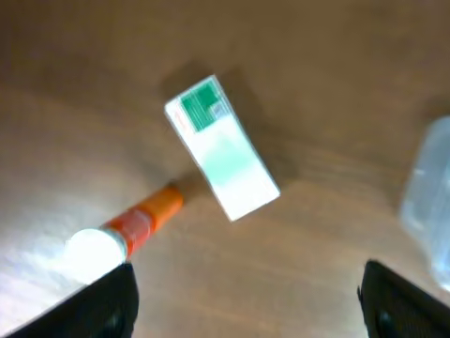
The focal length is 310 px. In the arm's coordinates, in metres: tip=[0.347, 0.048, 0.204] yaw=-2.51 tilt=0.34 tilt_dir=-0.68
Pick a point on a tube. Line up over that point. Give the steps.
Tube: at (130, 230)
Where the gripper would land: (270, 181)
Offset right in the image ~ -0.092 m
Offset up in the image ~ -0.023 m
Image right, in the arm's axes = (cos(yaw), sin(yaw)) = (cos(-2.51), sin(-2.51)) = (-0.807, -0.590)
Image up, in the arm's axes = (-sin(yaw), cos(yaw)) = (0.590, -0.807)
Move = offset right * image right + offset up * image up = -0.092 * (-0.807, -0.590) + (-0.023) * (0.590, -0.807) = (0.061, 0.073) m
New position = tip + move = (0.347, 0.048) + (0.061, 0.073) = (0.408, 0.121) m
Length of the move = sqrt(0.061**2 + 0.073**2) = 0.095 m
Already lined up (within 0.02 m)? 0.095 >= 0.02, so no
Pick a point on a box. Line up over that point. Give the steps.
Box: at (221, 148)
Where the gripper would land: (270, 181)
Offset right in the image ~ -0.044 m
Offset up in the image ~ 0.030 m
Image right, in the arm's axes = (cos(yaw), sin(yaw)) = (cos(-2.51), sin(-2.51)) = (-0.807, -0.590)
Image up, in the arm's axes = (-sin(yaw), cos(yaw)) = (0.590, -0.807)
Move = offset right * image right + offset up * image up = -0.044 * (-0.807, -0.590) + 0.030 * (0.590, -0.807) = (0.053, 0.002) m
New position = tip + move = (0.347, 0.048) + (0.053, 0.002) = (0.400, 0.050) m
Length of the move = sqrt(0.053**2 + 0.002**2) = 0.053 m
Already lined up (within 0.02 m)? 0.053 >= 0.02, so no
